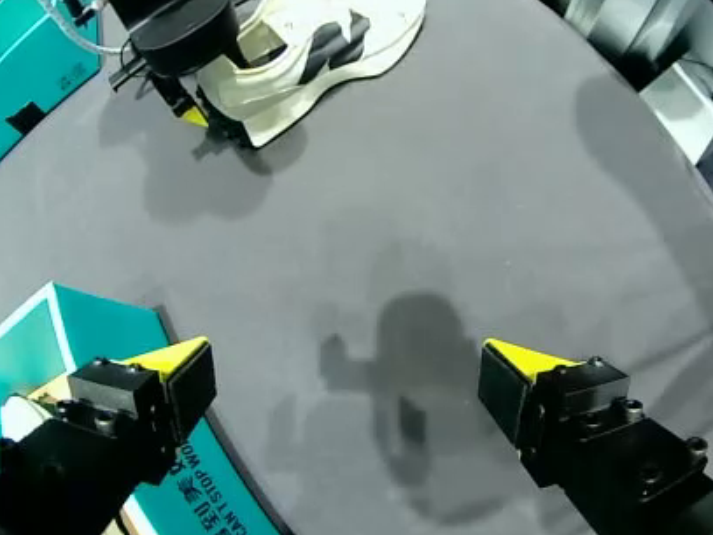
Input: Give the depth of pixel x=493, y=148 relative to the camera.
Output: about 338 mm
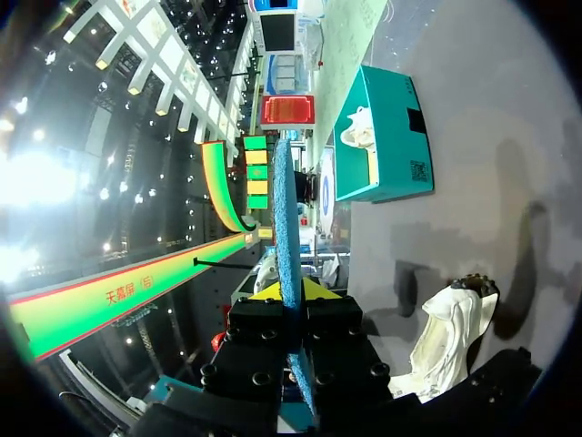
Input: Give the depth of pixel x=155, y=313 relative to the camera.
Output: about 4626 mm
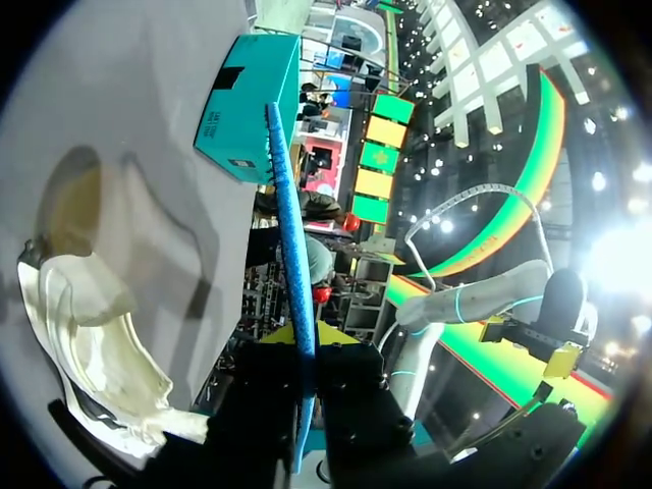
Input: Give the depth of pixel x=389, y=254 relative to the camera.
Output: about 6956 mm
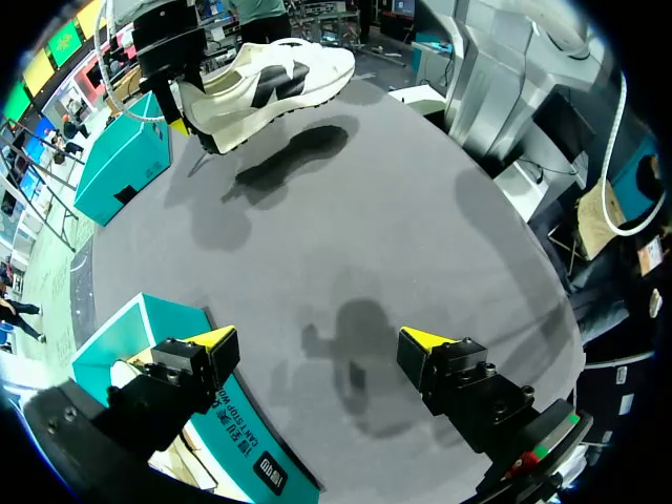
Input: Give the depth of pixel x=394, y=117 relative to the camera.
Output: about 445 mm
